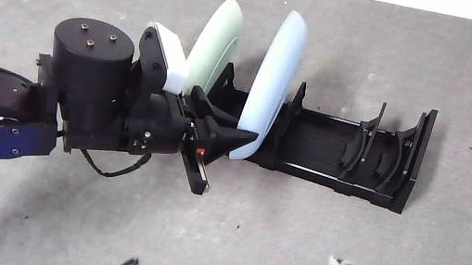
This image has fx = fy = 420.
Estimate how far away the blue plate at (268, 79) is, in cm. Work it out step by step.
Actual size ≈ 17.8 cm
Edges: (242, 158), (300, 15)
Size in the image = √((300 − 242)² + (158 − 15)²) = 154 px
Distance = focal length × actual size / size in the image = 420 × 17.8 / 154 = 48.5 cm
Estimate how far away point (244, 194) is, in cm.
58.3
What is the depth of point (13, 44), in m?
0.791
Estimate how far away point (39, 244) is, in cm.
56.6
